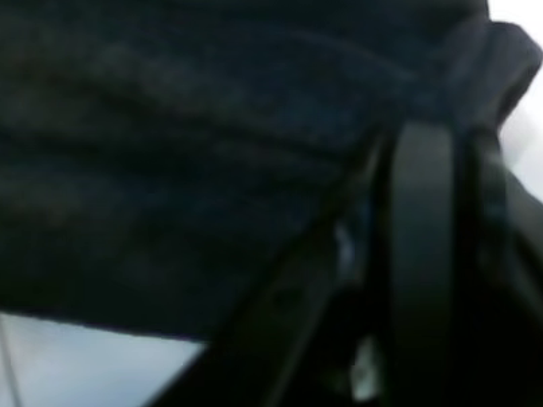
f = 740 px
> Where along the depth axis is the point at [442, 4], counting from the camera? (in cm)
15.2 centimeters.
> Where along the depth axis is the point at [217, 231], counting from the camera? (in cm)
16.3 centimeters.
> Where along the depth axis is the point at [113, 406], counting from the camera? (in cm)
20.6 centimeters.
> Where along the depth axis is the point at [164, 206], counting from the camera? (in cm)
16.4 centimeters.
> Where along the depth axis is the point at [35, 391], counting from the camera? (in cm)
21.0 centimeters.
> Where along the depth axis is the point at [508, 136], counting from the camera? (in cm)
17.1 centimeters.
